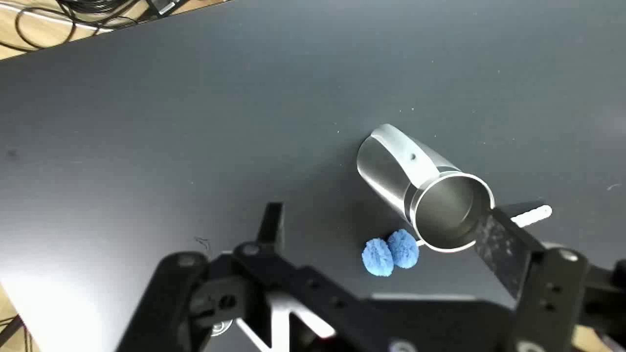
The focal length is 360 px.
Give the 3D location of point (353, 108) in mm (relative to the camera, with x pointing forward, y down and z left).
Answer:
(552, -107, -60)

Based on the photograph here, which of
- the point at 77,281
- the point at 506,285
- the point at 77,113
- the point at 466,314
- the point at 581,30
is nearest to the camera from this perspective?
the point at 466,314

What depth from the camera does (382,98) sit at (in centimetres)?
55.2

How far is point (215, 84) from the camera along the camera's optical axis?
1.717 feet

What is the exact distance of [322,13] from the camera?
1.669 ft

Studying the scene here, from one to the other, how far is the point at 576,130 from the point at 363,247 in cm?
40.7

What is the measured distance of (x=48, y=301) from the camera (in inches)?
23.63

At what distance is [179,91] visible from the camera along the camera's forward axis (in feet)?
1.711

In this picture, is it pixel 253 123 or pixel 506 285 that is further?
pixel 253 123

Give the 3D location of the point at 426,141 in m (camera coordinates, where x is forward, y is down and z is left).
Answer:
(0.578, -0.060, -0.180)

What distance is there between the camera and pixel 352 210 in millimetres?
603

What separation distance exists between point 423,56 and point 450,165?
224 mm

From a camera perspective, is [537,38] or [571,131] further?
[571,131]

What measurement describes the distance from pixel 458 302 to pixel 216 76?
0.497 meters

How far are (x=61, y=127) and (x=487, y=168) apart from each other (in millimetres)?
665

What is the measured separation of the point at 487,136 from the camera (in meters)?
0.585

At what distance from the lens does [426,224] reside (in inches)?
15.18

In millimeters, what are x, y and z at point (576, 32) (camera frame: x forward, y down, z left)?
(552, -225, -402)

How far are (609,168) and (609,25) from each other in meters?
0.240

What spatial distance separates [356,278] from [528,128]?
384 mm

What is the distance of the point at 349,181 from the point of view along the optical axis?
58.6 centimetres

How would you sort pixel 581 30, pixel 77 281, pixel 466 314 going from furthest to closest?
pixel 77 281, pixel 581 30, pixel 466 314
